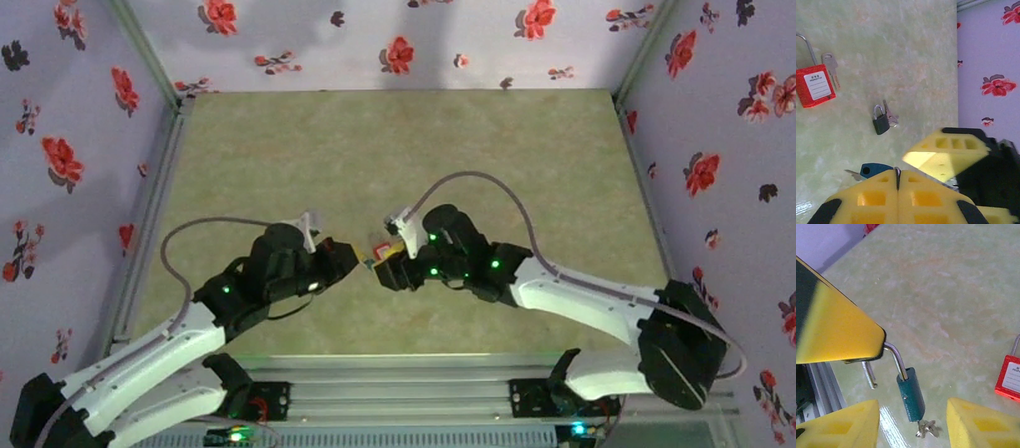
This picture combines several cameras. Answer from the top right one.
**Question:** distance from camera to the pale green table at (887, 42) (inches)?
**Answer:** 14.4 inches

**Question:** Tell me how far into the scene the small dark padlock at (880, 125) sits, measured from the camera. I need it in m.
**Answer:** 0.323 meters

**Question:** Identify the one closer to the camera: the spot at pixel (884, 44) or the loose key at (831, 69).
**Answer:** the loose key at (831, 69)

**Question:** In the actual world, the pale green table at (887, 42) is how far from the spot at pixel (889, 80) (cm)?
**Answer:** 7.7 centimeters

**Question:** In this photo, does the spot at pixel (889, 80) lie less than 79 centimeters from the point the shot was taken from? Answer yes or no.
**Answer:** yes

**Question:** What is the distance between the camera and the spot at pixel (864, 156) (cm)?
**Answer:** 30.1 centimeters

